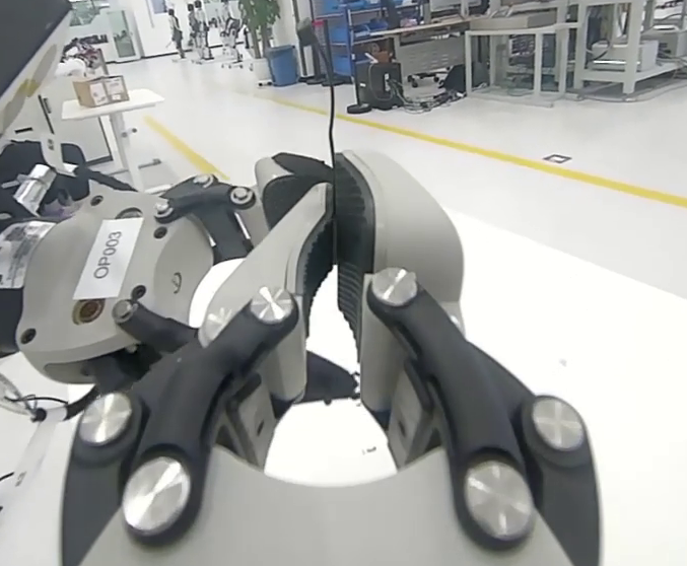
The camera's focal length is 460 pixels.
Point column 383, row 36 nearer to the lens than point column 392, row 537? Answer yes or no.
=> No.
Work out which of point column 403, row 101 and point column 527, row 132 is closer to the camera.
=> Point column 527, row 132.
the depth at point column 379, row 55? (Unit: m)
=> Approximately 4.09 meters.
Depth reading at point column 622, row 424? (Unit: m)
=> Approximately 0.41 meters.
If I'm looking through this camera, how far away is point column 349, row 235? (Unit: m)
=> Approximately 0.11 meters.
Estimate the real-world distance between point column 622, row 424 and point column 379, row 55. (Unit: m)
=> Approximately 4.38 meters.
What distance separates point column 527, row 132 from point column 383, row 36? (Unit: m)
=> Approximately 1.74 meters.
